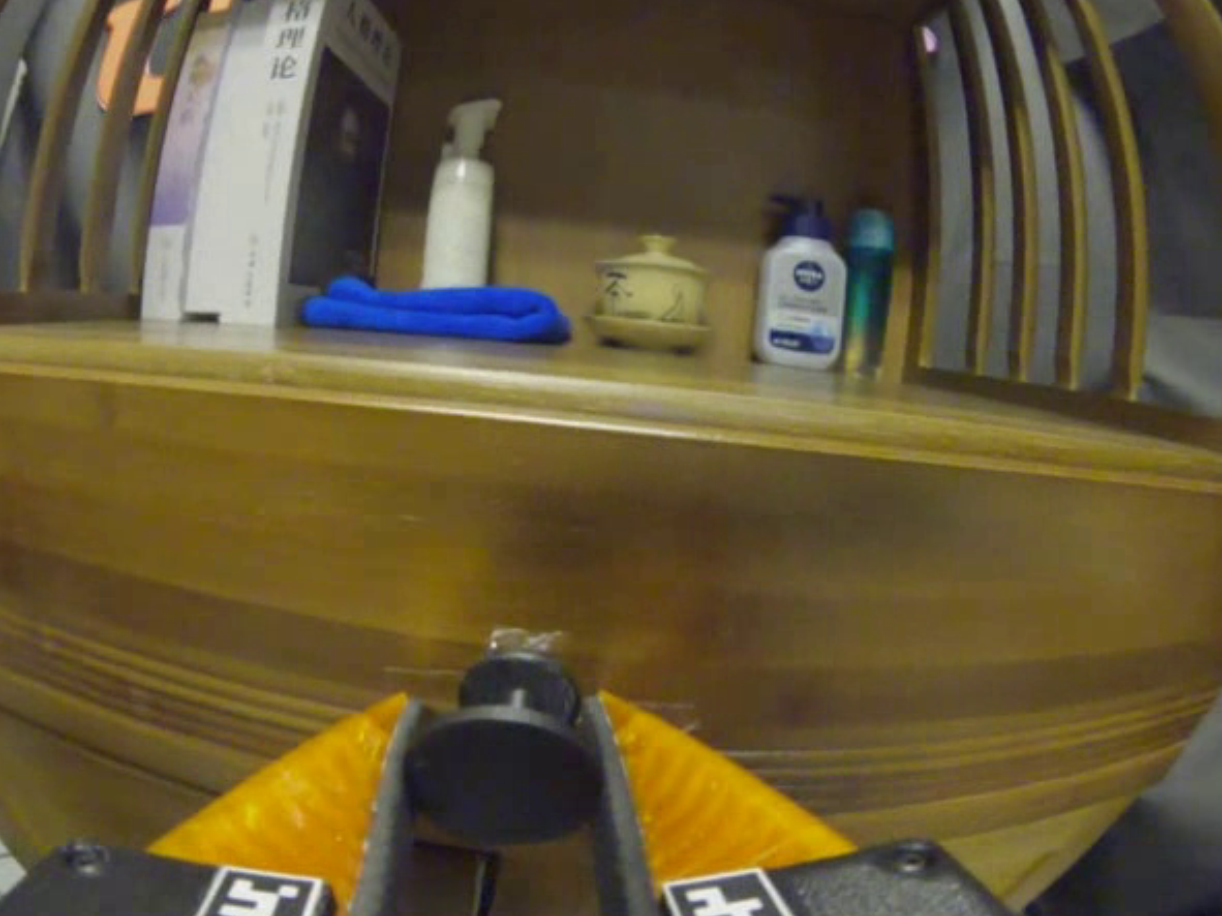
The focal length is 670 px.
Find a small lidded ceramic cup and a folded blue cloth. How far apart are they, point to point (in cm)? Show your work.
Small lidded ceramic cup: at (650, 292), depth ≈ 39.8 cm
Folded blue cloth: at (439, 309), depth ≈ 34.8 cm
Difference across the image ≈ 12.7 cm
Depth difference = 39.8 - 34.8 = 5.0 cm
Straight-line distance = sqrt(difference across the image^2 + depth difference^2) = sqrt(12.7^2 + 5.0^2) = 13.6 cm
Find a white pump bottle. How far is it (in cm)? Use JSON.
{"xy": [801, 288], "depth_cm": 42.3}
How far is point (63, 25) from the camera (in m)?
0.680
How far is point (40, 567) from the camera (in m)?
0.152
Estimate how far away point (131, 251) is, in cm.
34.4
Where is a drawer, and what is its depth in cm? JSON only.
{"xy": [559, 577], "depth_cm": 13.4}
